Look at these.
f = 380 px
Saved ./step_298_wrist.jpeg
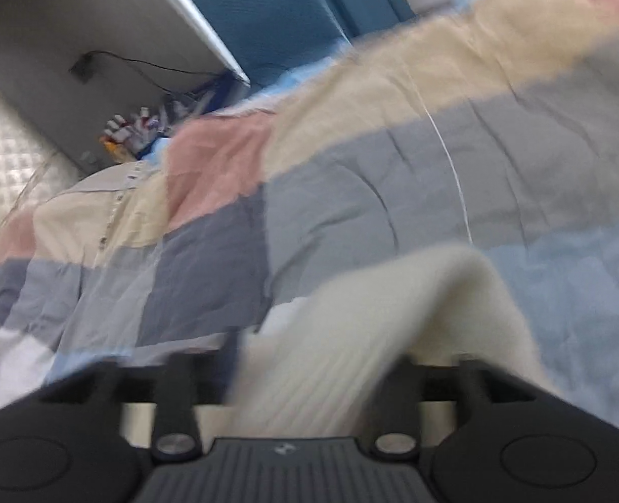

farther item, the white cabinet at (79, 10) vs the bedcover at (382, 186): white cabinet
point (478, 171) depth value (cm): 24
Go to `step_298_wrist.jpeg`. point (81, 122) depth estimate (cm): 109
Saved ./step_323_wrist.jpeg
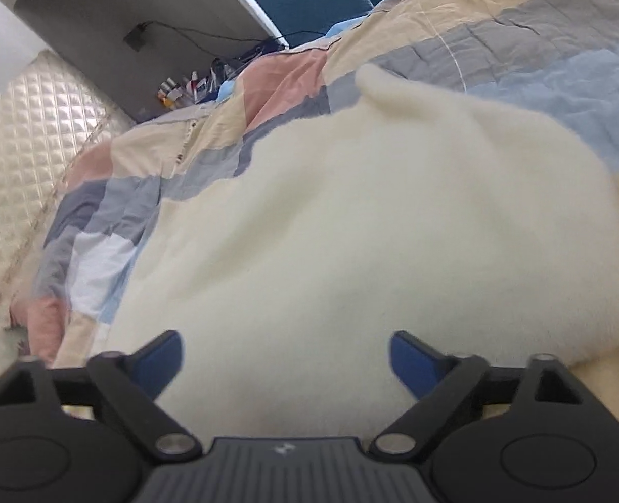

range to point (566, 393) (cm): 7
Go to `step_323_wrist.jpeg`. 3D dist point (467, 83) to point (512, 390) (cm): 34
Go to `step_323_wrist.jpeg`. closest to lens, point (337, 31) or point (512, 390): point (512, 390)
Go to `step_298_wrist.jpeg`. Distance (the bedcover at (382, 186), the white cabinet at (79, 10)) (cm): 137
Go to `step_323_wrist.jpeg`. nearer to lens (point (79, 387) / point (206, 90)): point (79, 387)
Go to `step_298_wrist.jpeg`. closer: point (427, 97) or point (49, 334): point (427, 97)
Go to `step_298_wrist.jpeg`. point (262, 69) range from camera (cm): 117
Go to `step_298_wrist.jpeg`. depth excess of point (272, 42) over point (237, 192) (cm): 66
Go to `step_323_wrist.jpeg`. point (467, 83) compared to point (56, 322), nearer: point (467, 83)
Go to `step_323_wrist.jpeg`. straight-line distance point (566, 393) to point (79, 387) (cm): 12
